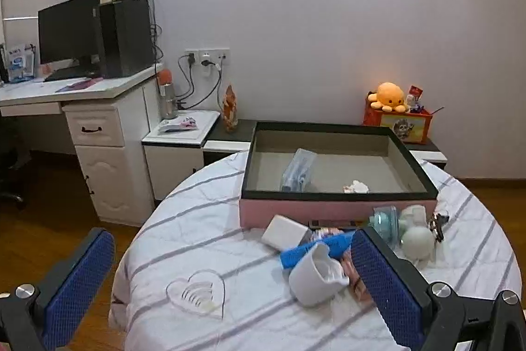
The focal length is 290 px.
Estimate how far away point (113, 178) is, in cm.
127.5
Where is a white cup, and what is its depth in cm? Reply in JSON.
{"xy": [318, 275], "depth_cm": 24.7}
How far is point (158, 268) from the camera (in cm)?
31.2
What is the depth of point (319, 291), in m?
0.244
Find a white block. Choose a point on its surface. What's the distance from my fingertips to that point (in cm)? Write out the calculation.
Where the fingertips would meet: pixel (229, 221), depth ≈ 13.1 cm
White block: pixel (284, 231), depth ≈ 33.3 cm
Ahead = object depth − fingertip depth = 33.3 − 13.1 = 20.2 cm
Right of the fingertips ≈ 6.6 cm
Down from the fingertips ≈ 6.9 cm
Distance = √(ahead² + right² + down²) = √(20.2² + 6.6² + 6.9²) = 22.3 cm
